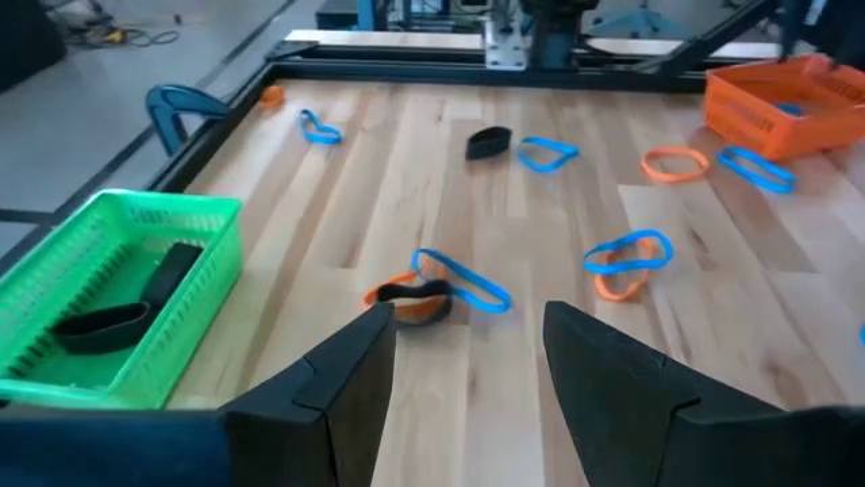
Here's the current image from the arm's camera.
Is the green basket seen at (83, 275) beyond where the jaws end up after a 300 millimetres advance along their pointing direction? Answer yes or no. no
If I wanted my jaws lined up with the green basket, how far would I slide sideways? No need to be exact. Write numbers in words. two hundred fifty-six millimetres to the left
